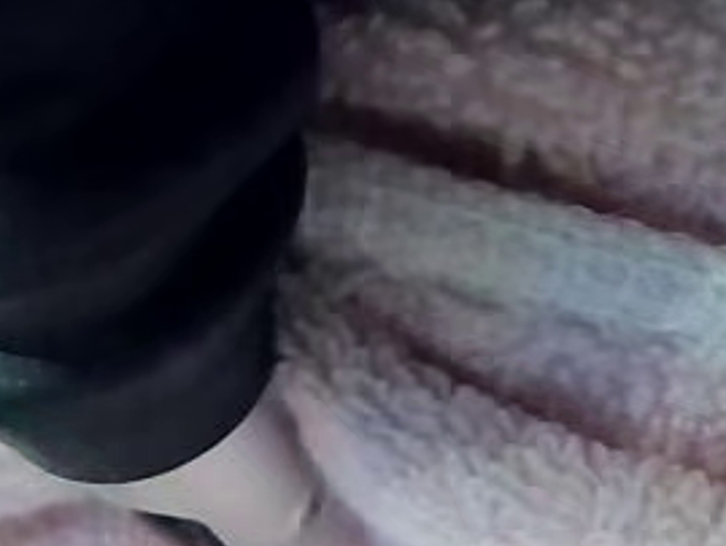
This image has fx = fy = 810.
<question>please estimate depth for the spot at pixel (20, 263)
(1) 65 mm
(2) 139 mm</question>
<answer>1</answer>
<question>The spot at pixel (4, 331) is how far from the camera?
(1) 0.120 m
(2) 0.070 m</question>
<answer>2</answer>
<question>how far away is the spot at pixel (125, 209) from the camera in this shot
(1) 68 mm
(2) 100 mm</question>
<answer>1</answer>
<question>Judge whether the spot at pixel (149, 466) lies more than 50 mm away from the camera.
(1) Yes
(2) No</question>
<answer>1</answer>
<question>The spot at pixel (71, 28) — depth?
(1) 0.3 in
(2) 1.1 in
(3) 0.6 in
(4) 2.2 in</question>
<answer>4</answer>
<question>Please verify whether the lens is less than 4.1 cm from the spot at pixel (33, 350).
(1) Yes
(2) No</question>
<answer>2</answer>
